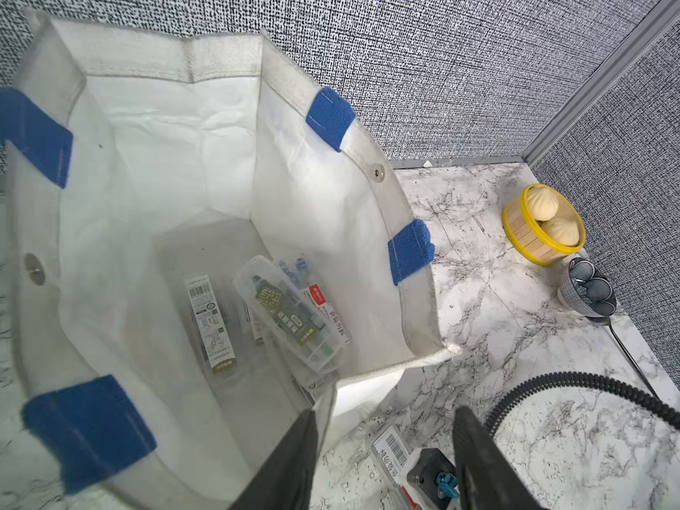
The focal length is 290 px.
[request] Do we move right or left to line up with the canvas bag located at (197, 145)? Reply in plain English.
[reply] To line up with the canvas bag located at (197, 145), the gripper must shift left.
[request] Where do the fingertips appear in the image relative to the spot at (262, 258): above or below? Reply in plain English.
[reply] In the image, the fingertips are below the spot at (262, 258).
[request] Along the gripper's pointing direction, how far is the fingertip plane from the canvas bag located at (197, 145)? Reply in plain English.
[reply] Only counting the approach direction, the canvas bag located at (197, 145) is forward of the fingertip plane by 22.2 cm.
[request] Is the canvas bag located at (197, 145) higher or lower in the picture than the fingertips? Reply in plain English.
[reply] In the picture, the canvas bag located at (197, 145) appears higher than the fingertips.
